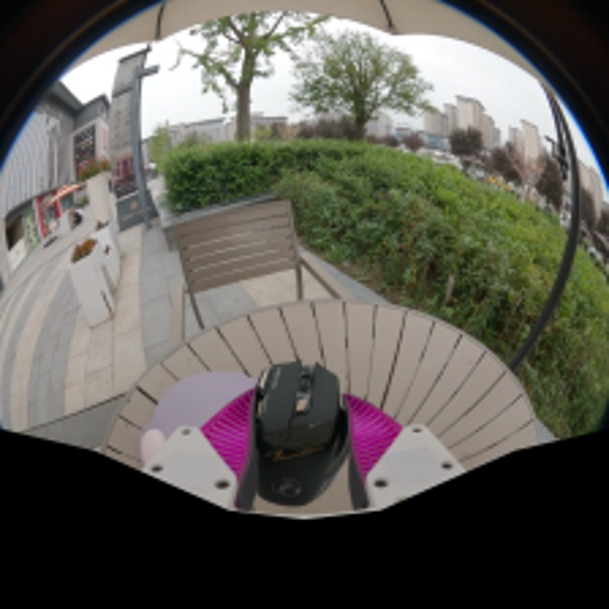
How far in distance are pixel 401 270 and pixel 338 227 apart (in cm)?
79.0

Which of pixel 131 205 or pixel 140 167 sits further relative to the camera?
pixel 131 205

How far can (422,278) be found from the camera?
1.637m

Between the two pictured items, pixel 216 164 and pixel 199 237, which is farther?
pixel 216 164

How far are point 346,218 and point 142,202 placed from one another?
12.511 ft

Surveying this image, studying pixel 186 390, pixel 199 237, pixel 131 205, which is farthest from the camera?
pixel 131 205

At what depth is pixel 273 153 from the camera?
285.8 cm

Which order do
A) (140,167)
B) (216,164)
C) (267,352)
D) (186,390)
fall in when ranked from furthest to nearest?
(140,167)
(216,164)
(267,352)
(186,390)

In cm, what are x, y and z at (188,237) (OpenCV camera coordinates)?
(-44.7, -25.4, 81.7)

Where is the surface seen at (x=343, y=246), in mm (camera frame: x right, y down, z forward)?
(370, -546, 2194)

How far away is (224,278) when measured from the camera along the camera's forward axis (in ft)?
2.999

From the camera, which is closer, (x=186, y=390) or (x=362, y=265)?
(x=186, y=390)

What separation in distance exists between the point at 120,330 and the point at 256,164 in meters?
2.694

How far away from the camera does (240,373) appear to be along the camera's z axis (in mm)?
386

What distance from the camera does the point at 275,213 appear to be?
923mm

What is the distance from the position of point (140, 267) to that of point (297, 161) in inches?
102.06

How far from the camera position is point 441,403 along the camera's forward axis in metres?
0.326

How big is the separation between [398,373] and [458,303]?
1.364 metres

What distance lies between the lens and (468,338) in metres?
0.434

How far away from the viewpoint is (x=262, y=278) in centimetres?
204.0

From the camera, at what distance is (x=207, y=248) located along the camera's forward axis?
85.6 centimetres

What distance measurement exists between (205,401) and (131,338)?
63.75 inches

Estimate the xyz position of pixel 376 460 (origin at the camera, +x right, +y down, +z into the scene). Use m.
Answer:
(0.029, 0.063, 0.077)
